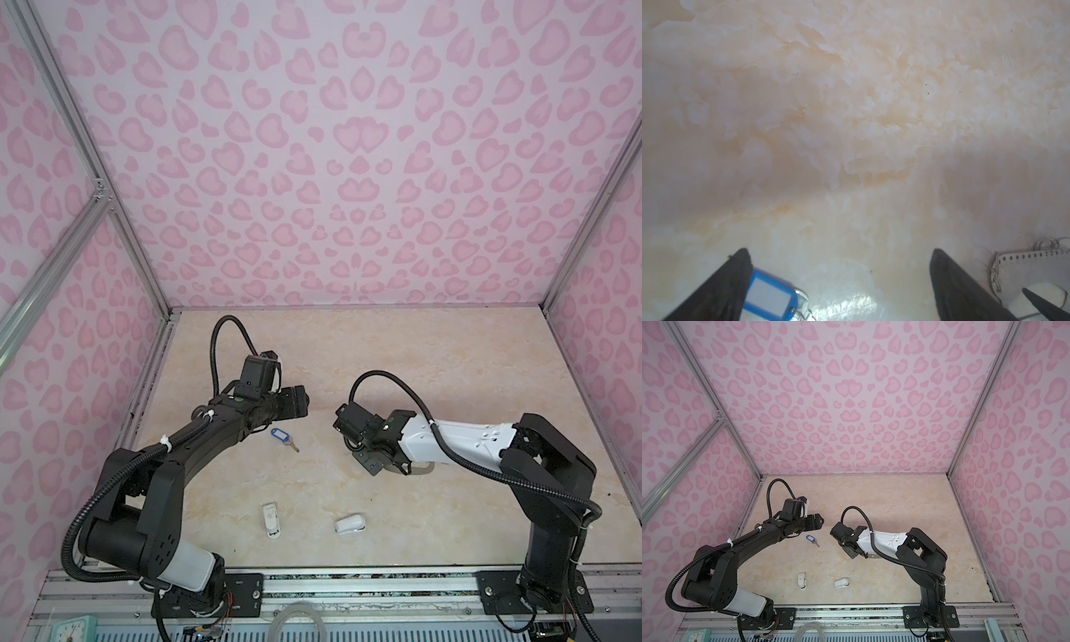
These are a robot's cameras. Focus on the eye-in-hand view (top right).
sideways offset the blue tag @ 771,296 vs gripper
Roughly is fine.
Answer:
5 cm left
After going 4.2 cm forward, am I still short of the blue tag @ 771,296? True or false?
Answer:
False
